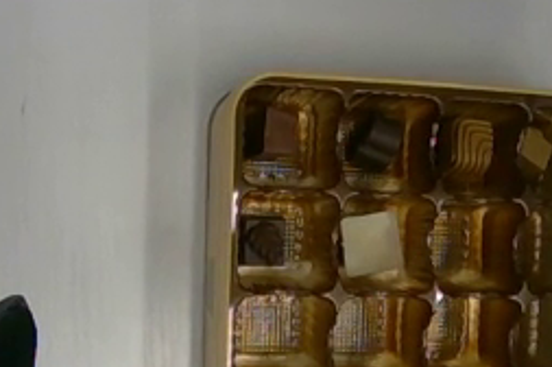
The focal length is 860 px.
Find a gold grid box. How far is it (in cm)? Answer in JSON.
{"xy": [415, 289], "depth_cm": 39.6}
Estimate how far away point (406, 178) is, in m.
0.396
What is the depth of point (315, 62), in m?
0.406
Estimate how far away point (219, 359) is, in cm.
35.5
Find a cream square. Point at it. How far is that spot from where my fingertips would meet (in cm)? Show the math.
Where the fingertips would meet: at (295, 321), depth: about 14.9 cm
Cream square: at (369, 243), depth: about 38.9 cm
Ahead = object depth - fingertip depth = 38.9 - 14.9 = 24.0 cm
Right of the fingertips: about 2.8 cm
Down from the fingertips: about -0.6 cm
Straight-line distance = sqrt(ahead^2 + right^2 + down^2) = sqrt(24.0^2 + 2.8^2 + (-0.6)^2) = 24.2 cm
